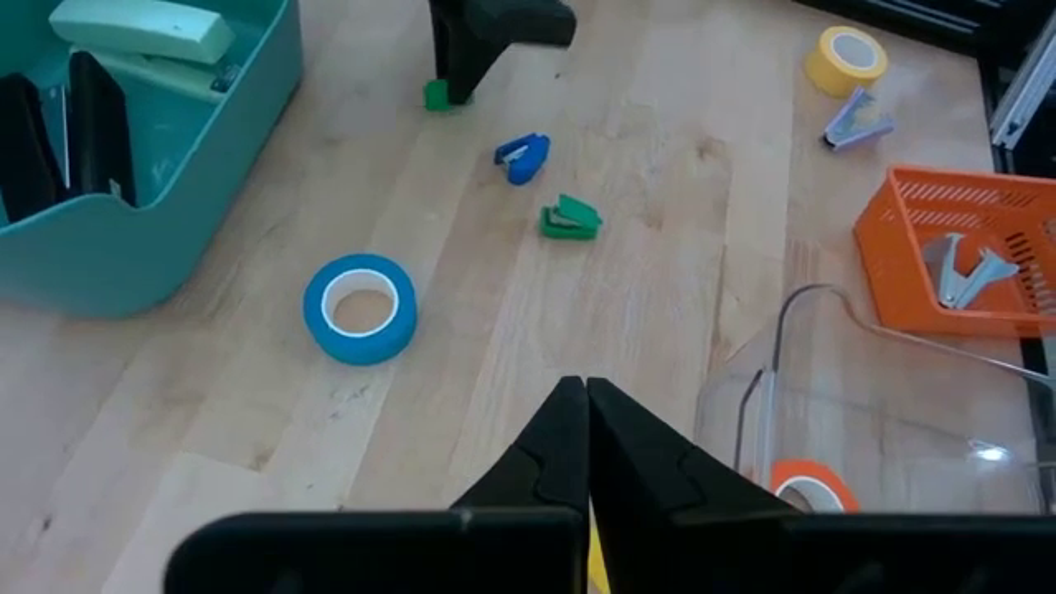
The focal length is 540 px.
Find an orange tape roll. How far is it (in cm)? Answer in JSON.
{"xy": [801, 476], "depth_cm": 29.6}
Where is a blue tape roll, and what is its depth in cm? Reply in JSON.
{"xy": [360, 271], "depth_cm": 31.1}
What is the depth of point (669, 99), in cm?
43.6
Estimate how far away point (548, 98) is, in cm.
41.7
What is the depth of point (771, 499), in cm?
6.2
